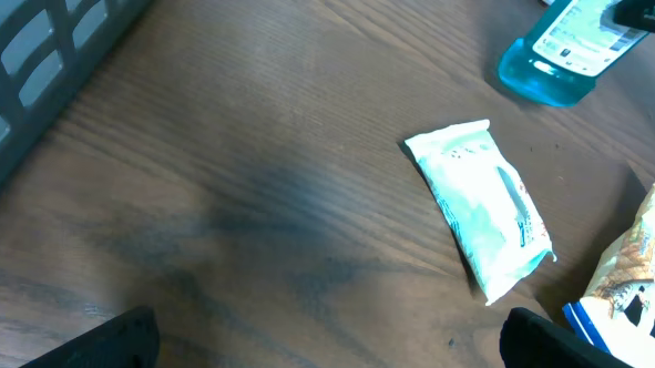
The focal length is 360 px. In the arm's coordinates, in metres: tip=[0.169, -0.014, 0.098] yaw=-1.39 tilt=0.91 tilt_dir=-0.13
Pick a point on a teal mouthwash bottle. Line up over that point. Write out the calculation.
Teal mouthwash bottle: pixel (554, 61)
Where the gripper would land: (249, 338)
Gap right in the image ≈ 0.219 m
Gap up in the image ≈ 0.213 m
Image right, in the arm's axes = (cos(yaw), sin(yaw)) = (cos(-1.39), sin(-1.39)) = (0.180, -0.984)
Image up, in the arm's axes = (-sin(yaw), cos(yaw)) = (0.984, 0.180)
Move = gap right × image right + gap up × image up = 0.219 × (0.180, -0.984) + 0.213 × (0.984, 0.180) = (0.249, -0.177) m
Goal = tip + move = (0.169, -0.014) + (0.249, -0.177) = (0.418, -0.191) m
Distance to move = √(0.249² + (-0.177)²) = 0.305 m
Lined up to begin with (within 0.02 m)? 0.305 ≥ 0.02, so no
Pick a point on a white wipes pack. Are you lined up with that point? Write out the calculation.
White wipes pack: pixel (476, 184)
Where the gripper would land: (249, 338)
Gap right in the image ≈ 0.137 m
Gap up in the image ≈ 0.098 m
Image right, in the arm's axes = (cos(yaw), sin(yaw)) = (cos(-1.39), sin(-1.39)) = (0.180, -0.984)
Image up, in the arm's axes = (-sin(yaw), cos(yaw)) = (0.984, 0.180)
Move = gap right × image right + gap up × image up = 0.137 × (0.180, -0.984) + 0.098 × (0.984, 0.180) = (0.121, -0.117) m
Goal = tip + move = (0.169, -0.014) + (0.121, -0.117) = (0.290, -0.131) m
Distance to move = √(0.121² + (-0.117)²) = 0.168 m
Lined up (within 0.02 m)? 0.168 ≥ 0.02, so no
